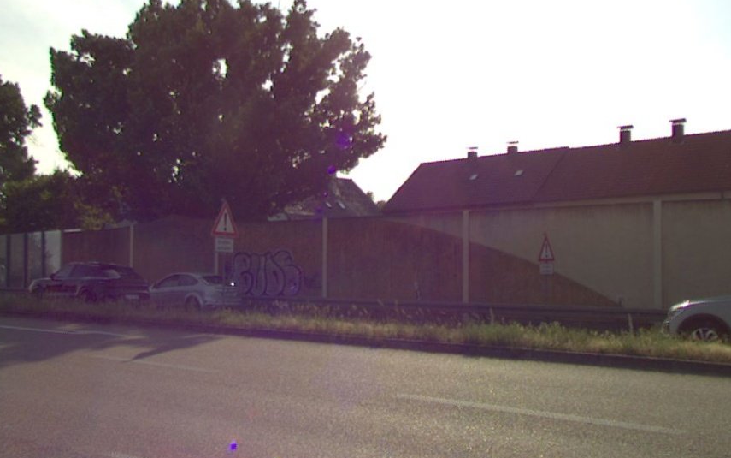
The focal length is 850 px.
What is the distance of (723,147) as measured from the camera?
4692cm

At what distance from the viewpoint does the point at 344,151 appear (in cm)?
4187

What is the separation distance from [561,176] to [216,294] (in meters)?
29.8

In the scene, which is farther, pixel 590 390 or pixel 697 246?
pixel 697 246

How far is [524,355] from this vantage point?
12.8 metres

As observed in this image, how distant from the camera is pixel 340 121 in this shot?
146 feet

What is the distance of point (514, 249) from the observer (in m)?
26.3

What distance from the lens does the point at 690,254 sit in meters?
23.1

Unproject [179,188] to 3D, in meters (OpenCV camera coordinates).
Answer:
(-8.61, -1.80, 38.84)

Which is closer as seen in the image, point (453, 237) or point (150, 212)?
point (453, 237)

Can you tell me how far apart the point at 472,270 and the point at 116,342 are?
44.9ft

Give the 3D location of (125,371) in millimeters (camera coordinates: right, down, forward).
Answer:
(-3380, 1933, 11733)

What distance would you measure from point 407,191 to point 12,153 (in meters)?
29.6

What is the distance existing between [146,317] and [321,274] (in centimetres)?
1229

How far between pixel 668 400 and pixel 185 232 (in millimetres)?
29079

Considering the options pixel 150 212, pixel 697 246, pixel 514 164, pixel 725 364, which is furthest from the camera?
pixel 514 164

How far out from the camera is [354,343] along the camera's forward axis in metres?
14.7

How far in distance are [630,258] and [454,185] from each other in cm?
3212

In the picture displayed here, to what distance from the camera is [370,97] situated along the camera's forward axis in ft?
143

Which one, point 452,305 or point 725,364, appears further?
point 452,305

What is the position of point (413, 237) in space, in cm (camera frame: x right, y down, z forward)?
(156, 28, 2863)

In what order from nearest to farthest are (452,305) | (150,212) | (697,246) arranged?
(697,246), (452,305), (150,212)

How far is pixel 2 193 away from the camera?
53.5 meters
